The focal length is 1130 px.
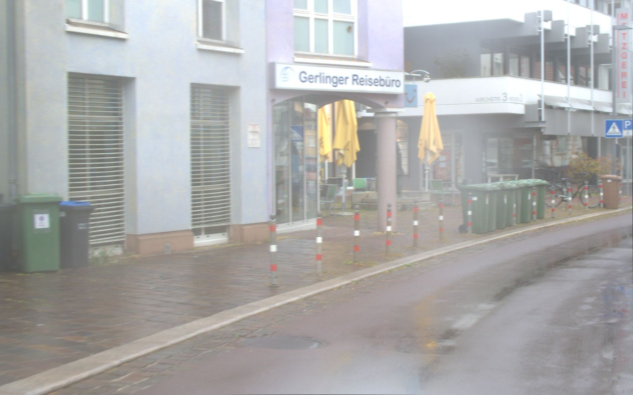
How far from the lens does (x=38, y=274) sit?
14.9 meters

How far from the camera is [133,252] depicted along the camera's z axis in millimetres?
17999

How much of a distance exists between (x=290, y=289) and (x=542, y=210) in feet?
55.6

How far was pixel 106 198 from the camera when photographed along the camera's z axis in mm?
17249

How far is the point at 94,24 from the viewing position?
17067 millimetres

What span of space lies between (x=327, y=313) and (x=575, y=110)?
35402 millimetres

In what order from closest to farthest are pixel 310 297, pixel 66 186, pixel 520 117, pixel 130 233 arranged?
1. pixel 310 297
2. pixel 66 186
3. pixel 130 233
4. pixel 520 117

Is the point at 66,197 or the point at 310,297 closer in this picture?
the point at 310,297

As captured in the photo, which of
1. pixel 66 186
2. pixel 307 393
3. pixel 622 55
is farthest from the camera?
pixel 622 55

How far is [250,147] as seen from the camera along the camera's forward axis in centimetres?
2036

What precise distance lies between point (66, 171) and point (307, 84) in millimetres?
6727

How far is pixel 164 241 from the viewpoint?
18111 millimetres

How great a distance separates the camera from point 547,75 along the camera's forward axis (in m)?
52.7

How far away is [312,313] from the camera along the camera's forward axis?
11.8m

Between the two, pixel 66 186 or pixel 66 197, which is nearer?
pixel 66 197

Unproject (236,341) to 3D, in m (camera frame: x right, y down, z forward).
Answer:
(-0.69, 1.30, 9.98)

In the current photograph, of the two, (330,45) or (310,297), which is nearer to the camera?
(310,297)

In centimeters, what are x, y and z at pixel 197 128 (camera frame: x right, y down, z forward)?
(-195, -109, 1893)

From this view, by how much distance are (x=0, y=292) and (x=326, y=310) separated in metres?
3.81

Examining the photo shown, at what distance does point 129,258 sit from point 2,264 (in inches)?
82.2

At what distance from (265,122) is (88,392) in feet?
43.7

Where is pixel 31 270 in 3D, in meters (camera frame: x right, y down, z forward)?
(-3.82, 1.04, 15.26)

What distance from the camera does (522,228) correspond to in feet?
86.2
